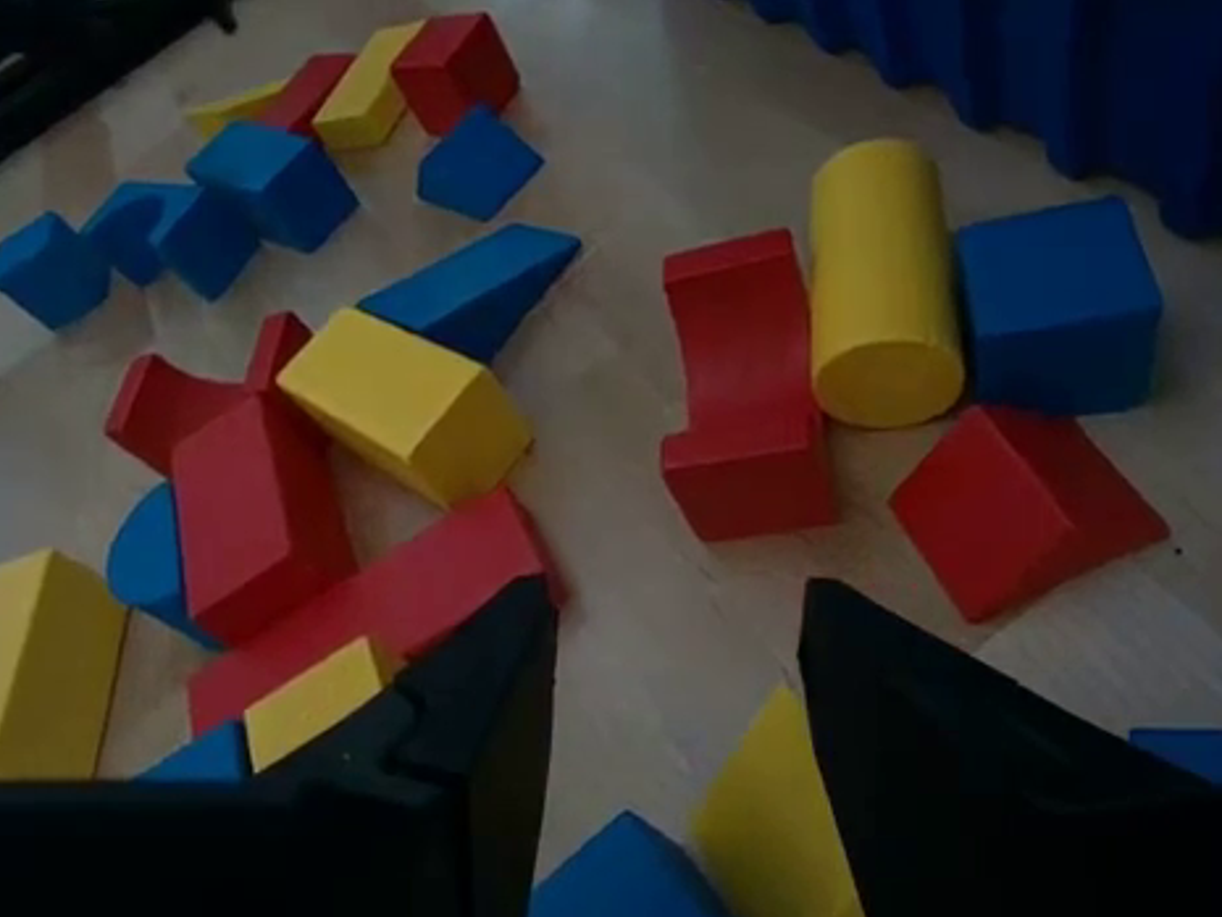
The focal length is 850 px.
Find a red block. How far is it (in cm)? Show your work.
Pixel: (1015, 505)
Opposite edges: (931, 564), (1097, 453)
Span in pixels = sqrt((1097 - 931)**2 + (564 - 453)**2) = 200 px
Physical span ~ 3.7 cm
Distance from the camera = focal length * physical span / span in pixels = 850 * 3.7 / 200 = 15.7 cm
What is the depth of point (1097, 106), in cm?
18.5
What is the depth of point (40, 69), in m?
0.501
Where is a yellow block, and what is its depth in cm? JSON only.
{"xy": [11, 715], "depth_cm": 19.9}
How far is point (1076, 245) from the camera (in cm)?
15.7
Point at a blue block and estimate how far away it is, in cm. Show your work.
Pixel: (1057, 274)
Opposite edges: (1049, 207), (1075, 413)
Span in pixels = sqrt((1075 - 1049)**2 + (413 - 207)**2) = 208 px
Physical span ~ 4.0 cm
Distance from the camera = focal length * physical span / span in pixels = 850 * 4.0 / 208 = 16.3 cm
